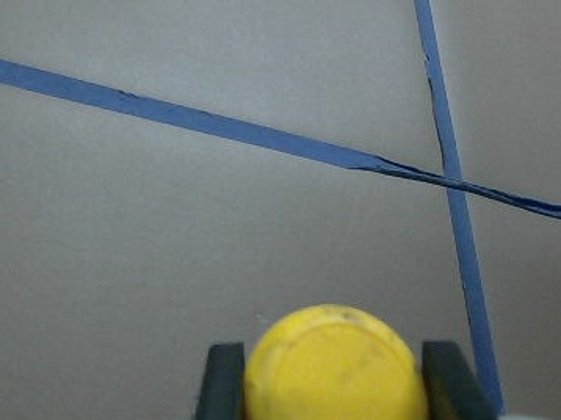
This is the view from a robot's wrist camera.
claw tip to the yellow button @ (336, 401) distance: 0.026 m
